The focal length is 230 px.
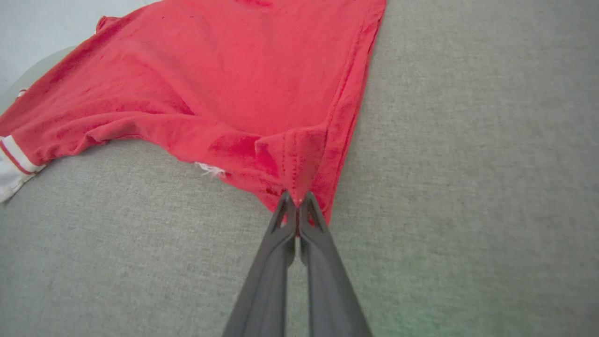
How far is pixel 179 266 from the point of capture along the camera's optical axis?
13.5 cm

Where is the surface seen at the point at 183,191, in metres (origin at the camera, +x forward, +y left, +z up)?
(0.155, 0.077, -0.016)

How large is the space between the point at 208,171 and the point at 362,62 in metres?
0.13

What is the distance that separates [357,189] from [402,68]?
3.96 inches

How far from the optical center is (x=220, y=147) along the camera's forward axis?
0.14 m

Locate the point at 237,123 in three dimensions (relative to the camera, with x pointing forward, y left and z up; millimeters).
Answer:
(162, 42, 31)

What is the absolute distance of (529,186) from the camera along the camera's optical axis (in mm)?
111

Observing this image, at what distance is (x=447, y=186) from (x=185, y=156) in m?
0.16

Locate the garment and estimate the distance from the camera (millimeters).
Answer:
(224,79), 185 millimeters

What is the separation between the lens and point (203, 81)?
0.617 feet

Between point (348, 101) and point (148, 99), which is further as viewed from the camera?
point (148, 99)

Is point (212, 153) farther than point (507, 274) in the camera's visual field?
Yes

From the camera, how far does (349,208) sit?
12.6 centimetres

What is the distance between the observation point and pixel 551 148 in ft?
0.38

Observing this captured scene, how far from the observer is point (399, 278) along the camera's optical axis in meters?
0.11

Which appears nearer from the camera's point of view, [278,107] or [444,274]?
[444,274]

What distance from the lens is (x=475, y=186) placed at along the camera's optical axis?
0.12 m

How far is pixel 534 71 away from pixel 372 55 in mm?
105
